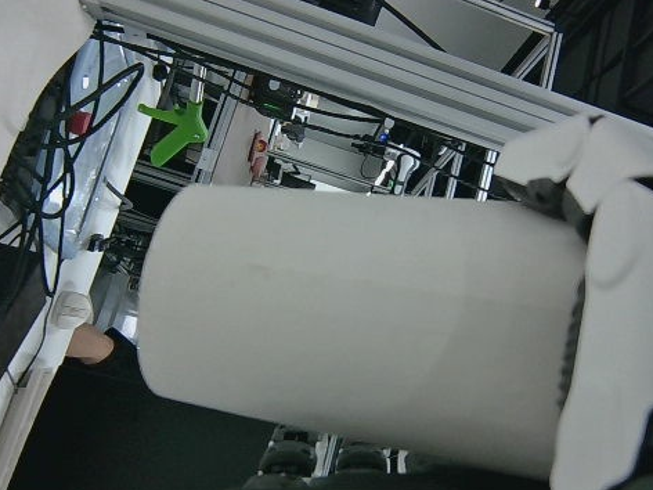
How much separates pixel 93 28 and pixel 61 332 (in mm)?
635

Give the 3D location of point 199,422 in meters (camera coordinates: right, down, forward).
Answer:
(-0.143, 0.201, 0.727)

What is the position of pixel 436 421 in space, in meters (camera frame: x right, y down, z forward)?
(0.019, 0.030, 0.107)

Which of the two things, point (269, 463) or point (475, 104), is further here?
point (475, 104)

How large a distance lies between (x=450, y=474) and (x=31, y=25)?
0.49 m

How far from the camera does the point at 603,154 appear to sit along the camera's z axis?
94 millimetres

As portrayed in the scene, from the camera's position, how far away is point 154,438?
71.9cm

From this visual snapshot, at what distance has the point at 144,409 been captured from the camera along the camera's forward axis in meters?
0.73

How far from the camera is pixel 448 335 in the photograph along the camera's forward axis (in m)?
0.10

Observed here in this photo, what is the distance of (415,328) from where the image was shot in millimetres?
105

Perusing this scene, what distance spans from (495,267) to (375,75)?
0.48 metres

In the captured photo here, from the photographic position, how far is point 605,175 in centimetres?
9.2

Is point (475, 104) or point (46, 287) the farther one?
point (46, 287)

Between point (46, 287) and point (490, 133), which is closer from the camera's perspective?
point (490, 133)

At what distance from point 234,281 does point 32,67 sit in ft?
1.55

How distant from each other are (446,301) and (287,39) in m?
0.49

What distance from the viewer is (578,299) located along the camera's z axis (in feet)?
0.31

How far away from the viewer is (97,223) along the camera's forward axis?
1112mm

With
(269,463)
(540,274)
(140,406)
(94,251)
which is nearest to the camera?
(540,274)

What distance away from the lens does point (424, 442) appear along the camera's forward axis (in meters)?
0.11

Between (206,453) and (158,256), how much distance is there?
25.41 inches

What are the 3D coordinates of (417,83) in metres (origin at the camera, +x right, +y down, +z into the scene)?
(0.080, -0.141, 0.566)

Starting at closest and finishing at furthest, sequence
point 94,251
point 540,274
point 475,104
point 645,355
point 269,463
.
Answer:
point 645,355, point 540,274, point 269,463, point 475,104, point 94,251
